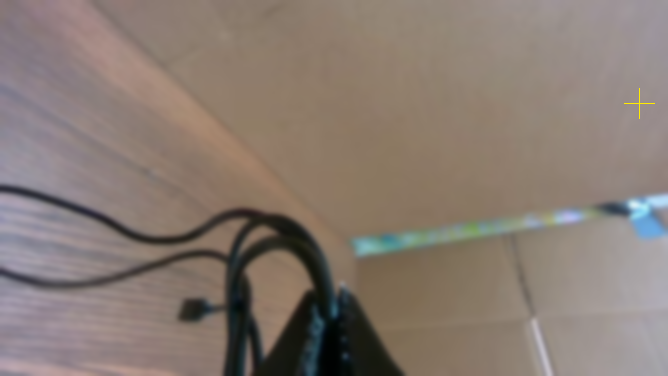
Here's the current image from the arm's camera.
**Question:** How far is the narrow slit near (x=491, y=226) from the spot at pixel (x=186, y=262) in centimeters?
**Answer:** Estimated: 75.2 cm.

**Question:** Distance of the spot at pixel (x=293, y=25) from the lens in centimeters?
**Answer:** It's about 43.4 cm away.

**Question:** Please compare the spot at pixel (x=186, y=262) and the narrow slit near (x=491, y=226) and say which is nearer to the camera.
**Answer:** The closer one is the spot at pixel (x=186, y=262).

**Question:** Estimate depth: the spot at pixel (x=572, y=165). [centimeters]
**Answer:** Depth: 65.5 cm.

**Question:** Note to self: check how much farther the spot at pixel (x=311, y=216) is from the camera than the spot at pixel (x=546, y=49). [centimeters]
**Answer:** by 36.6 cm

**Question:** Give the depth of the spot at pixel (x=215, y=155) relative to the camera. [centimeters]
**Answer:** Approximately 54.7 cm.

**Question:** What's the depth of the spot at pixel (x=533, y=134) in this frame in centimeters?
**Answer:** Looks like 58.4 cm.

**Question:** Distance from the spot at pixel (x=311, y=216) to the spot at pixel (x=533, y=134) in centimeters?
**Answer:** ~49.0 cm

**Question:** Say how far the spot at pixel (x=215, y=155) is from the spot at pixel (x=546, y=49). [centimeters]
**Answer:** Best guess: 50.2 cm.

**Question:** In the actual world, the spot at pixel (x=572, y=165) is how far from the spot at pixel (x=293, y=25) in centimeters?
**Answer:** About 58.4 cm.

